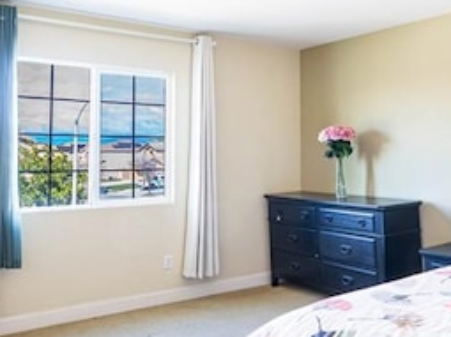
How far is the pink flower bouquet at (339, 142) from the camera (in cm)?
431.1
